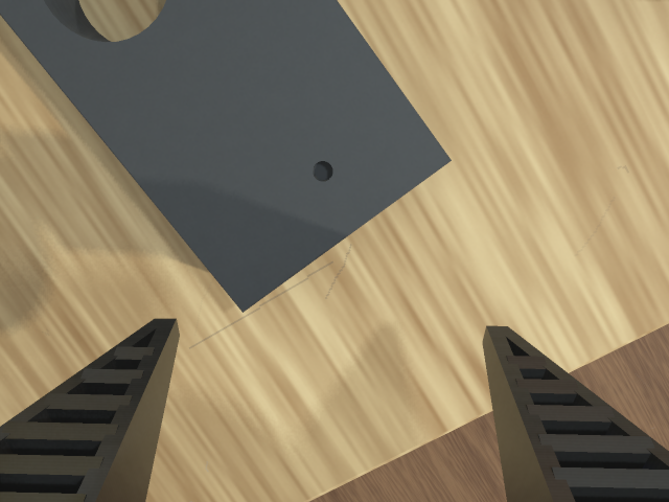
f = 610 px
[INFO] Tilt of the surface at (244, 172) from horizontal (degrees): 0
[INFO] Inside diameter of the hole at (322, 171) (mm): 5
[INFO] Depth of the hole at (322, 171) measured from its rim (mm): 4
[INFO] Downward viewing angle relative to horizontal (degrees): 76
